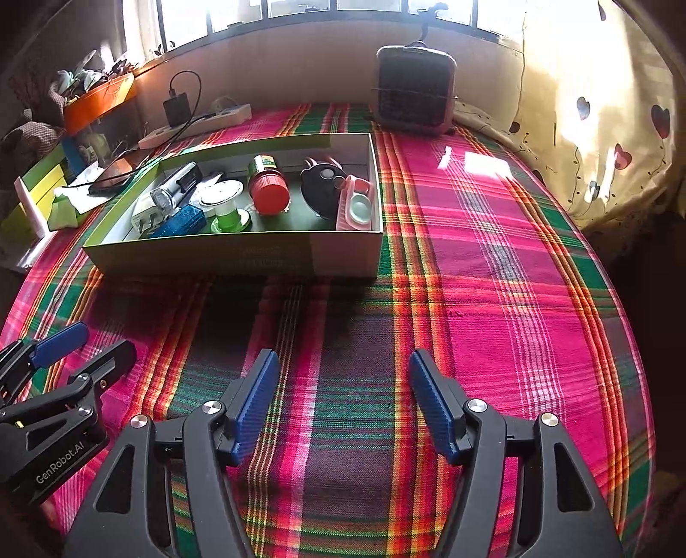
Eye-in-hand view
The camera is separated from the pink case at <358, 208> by 15.9cm.
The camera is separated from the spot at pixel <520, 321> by 13.4cm.
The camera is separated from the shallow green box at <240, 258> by 14.7cm.
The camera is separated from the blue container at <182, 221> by 17.5cm.
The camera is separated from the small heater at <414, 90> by 27.2cm.
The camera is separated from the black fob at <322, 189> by 17.9cm.
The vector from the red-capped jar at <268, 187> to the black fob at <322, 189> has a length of 3.9cm.
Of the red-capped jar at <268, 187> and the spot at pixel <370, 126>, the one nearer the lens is the red-capped jar at <268, 187>.
